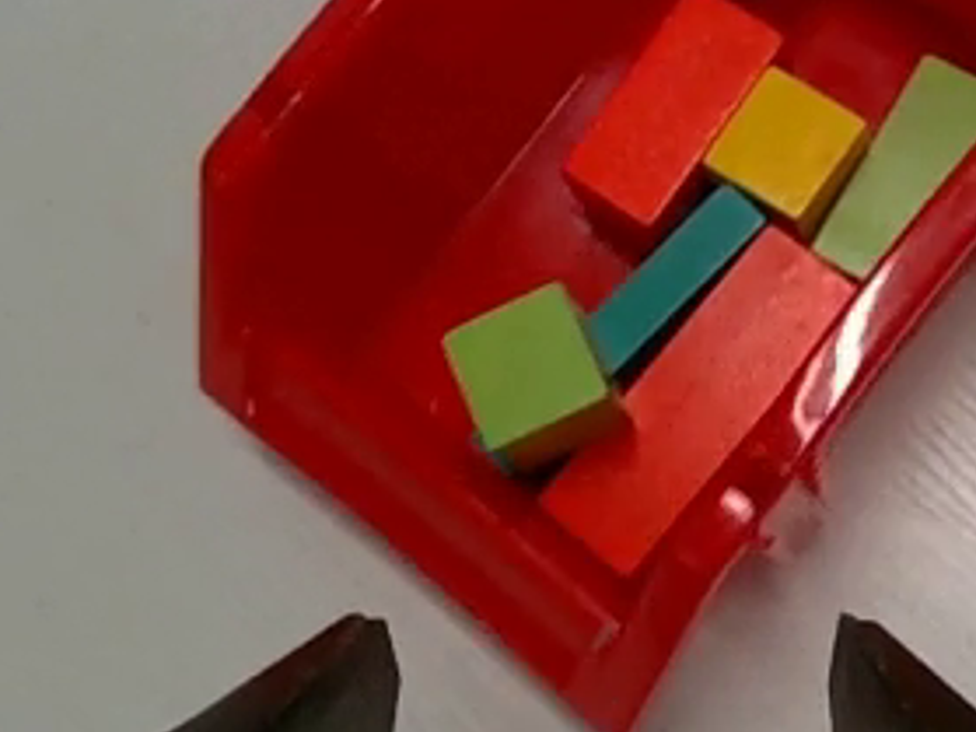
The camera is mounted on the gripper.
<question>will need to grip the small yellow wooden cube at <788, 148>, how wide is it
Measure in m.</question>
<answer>0.027 metres, roughly.</answer>
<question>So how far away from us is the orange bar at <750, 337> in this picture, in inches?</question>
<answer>10.9 inches or so.</answer>
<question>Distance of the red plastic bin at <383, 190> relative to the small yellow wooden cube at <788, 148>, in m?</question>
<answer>The distance is about 0.084 metres.</answer>
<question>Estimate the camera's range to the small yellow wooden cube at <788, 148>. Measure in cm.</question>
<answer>Roughly 28.0 centimetres from the viewpoint.</answer>
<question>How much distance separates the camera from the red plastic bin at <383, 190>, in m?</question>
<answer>Its depth is about 0.281 metres.</answer>
